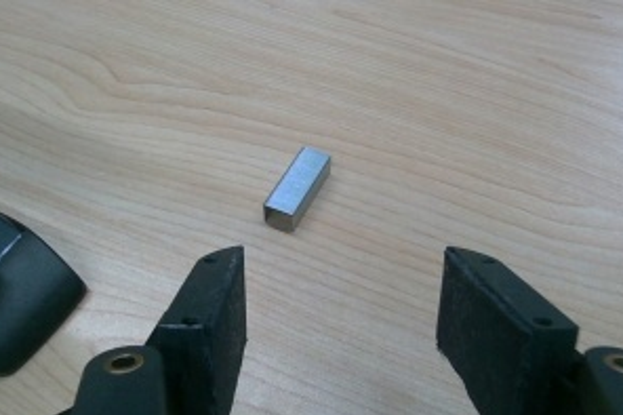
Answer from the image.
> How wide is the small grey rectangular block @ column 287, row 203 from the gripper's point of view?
about 1.4 centimetres
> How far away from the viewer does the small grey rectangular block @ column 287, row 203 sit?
about 17.0 centimetres
